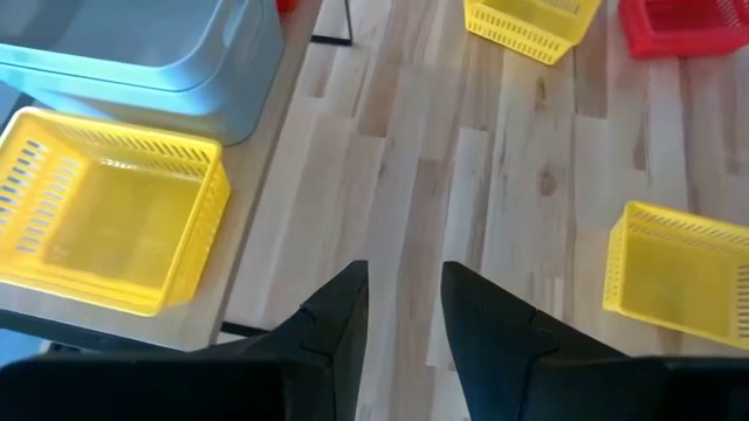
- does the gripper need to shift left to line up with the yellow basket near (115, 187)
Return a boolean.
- true
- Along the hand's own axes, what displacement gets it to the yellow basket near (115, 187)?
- 8.6 inches to the left, 1.0 inches down and 7.4 inches forward
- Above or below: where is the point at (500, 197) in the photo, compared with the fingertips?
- above
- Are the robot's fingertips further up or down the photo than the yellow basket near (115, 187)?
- down
